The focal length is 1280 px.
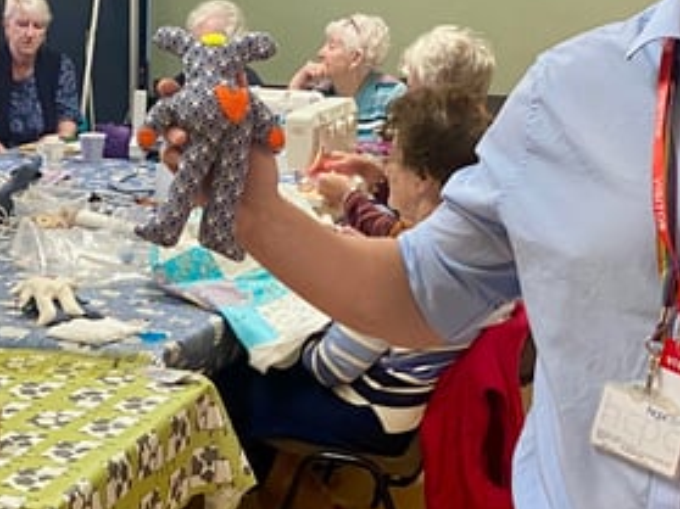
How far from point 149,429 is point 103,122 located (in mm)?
3991

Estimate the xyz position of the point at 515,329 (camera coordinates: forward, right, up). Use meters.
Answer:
(2.66, 0.36, -0.15)

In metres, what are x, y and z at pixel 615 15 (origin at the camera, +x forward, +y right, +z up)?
(5.28, 1.11, 0.97)

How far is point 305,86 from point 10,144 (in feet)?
3.87

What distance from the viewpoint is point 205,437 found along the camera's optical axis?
2.33 meters

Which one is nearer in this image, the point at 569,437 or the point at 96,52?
the point at 569,437

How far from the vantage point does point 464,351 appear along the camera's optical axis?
8.79ft

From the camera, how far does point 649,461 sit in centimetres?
109

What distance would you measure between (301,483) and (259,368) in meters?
0.55

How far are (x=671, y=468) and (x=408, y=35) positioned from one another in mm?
4701

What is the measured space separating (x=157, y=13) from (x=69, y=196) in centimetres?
270

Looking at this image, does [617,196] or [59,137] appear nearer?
[617,196]

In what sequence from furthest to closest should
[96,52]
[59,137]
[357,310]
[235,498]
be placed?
[96,52], [59,137], [235,498], [357,310]

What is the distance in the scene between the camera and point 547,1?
17.7 ft

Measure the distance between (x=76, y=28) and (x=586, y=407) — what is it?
5.02 m

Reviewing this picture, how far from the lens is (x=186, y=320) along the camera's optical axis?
2.65 metres

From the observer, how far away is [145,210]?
3.48 m

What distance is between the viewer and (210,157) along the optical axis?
126 centimetres

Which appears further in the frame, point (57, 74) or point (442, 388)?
point (57, 74)

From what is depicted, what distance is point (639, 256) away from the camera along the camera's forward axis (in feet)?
3.63

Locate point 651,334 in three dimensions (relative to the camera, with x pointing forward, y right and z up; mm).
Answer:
(1108, 262, -67)

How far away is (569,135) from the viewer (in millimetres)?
1170

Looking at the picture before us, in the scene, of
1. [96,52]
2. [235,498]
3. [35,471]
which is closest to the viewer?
[35,471]
